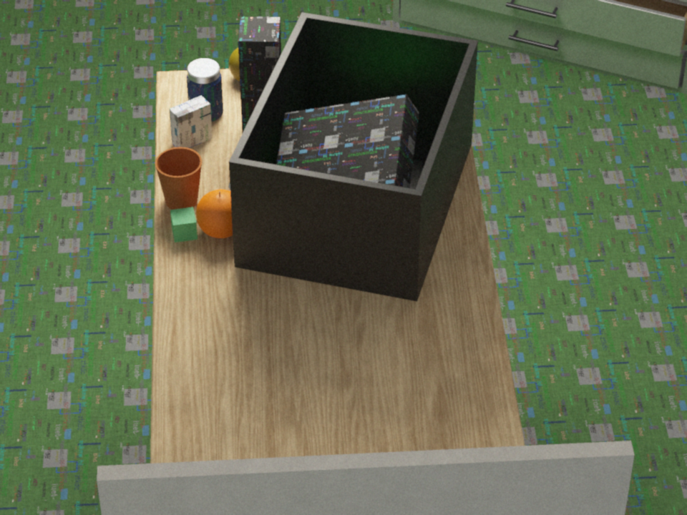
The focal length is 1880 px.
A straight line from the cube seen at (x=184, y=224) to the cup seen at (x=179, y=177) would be 0.08 m long.
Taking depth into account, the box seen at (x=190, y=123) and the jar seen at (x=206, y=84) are 0.08 m apart.
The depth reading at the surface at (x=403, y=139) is 2.92 m.
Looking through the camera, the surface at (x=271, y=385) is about 2.81 m away.
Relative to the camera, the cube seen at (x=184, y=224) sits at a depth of 3.02 m.
